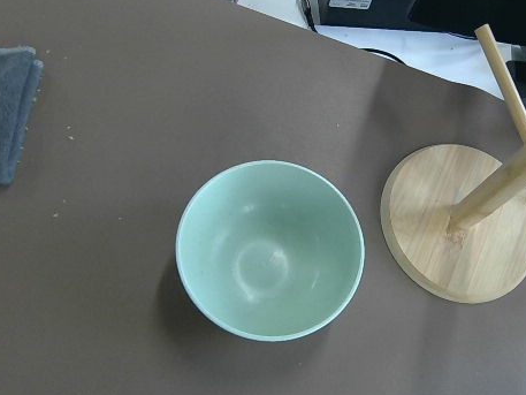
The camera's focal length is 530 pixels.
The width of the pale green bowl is 5.2 in.
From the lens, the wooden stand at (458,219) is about 18.1 in away.
